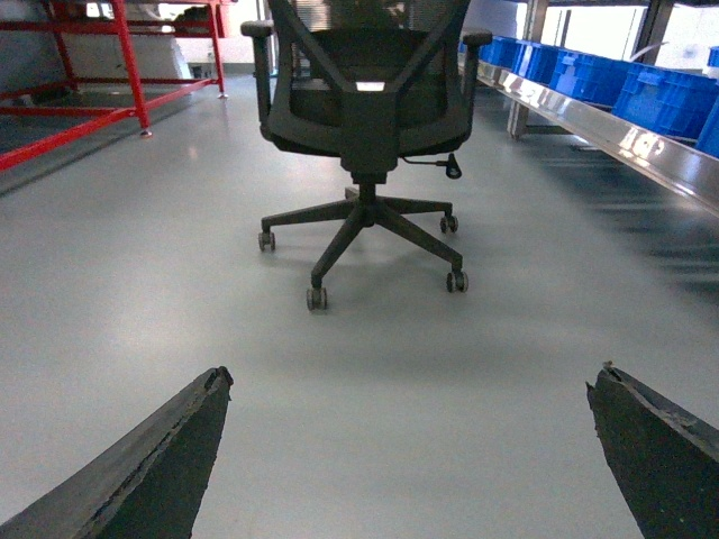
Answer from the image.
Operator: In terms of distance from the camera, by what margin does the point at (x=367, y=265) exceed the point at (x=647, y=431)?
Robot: I'd say 1252 millimetres.
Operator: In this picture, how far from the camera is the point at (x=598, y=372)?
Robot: 96 millimetres.
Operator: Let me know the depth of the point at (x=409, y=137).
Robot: Maybe 1012 millimetres.
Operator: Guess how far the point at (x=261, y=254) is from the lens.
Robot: It's about 1389 millimetres away.
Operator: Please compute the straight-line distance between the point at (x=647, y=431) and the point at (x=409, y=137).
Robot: Close to 996 millimetres.
